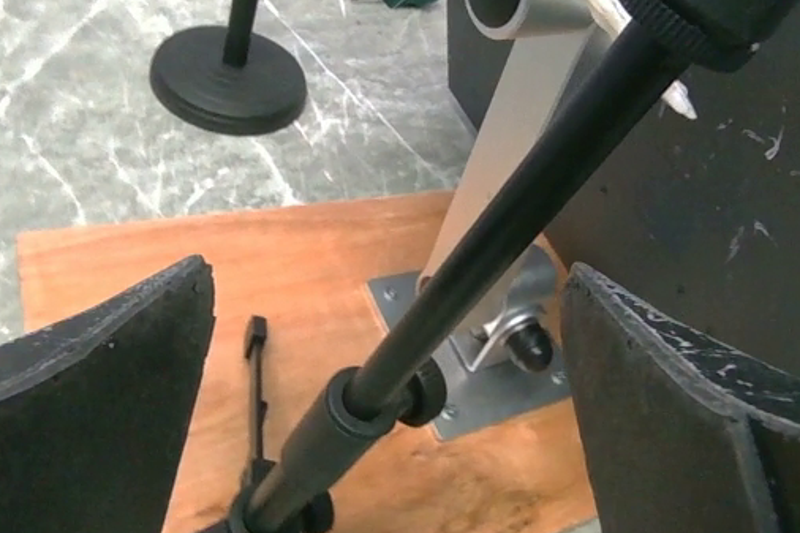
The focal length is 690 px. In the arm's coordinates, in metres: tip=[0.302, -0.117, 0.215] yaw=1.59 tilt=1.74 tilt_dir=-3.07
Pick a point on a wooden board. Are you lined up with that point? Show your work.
Wooden board: pixel (446, 505)
Spot straight below the gripper: (318, 432)
Offset right in the image: about 0.082 m
Offset up in the image: about 0.043 m (measured parallel to the ground, though from here the point appears below the landing spot)
Image right, in the arm's axes = (cos(yaw), sin(yaw)) = (cos(1.59), sin(1.59)) = (-0.019, 1.000)
Image up, in the arm's axes = (-sin(yaw), cos(yaw)) = (-1.000, -0.019)
Move = offset right * image right + offset up * image up = 0.082 * (-0.019, 1.000) + 0.043 * (-1.000, -0.019) = (-0.045, 0.081) m
Goal = tip + move = (0.302, -0.117) + (-0.045, 0.081) = (0.257, -0.036) m
Distance to move = sqrt((-0.045)^2 + 0.081^2) = 0.093 m
Lined up (within 0.02 m)? 0.093 >= 0.02, so no
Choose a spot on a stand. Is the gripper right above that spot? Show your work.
Stand: pixel (226, 78)
Spot straight below the gripper: (318, 432)
Offset right in the image: about -0.080 m
Offset up in the image: about 0.305 m
Image right, in the arm's axes = (cos(yaw), sin(yaw)) = (cos(1.59), sin(1.59)) = (-0.019, 1.000)
Image up, in the arm's axes = (-sin(yaw), cos(yaw)) = (-1.000, -0.019)
Move = offset right * image right + offset up * image up = -0.080 * (-0.019, 1.000) + 0.305 * (-1.000, -0.019) = (-0.303, -0.086) m
Goal = tip + move = (0.302, -0.117) + (-0.303, -0.086) = (-0.001, -0.203) m
Distance to move = sqrt((-0.303)^2 + (-0.086)^2) = 0.315 m
Lined up (within 0.02 m)? 0.315 >= 0.02, so no
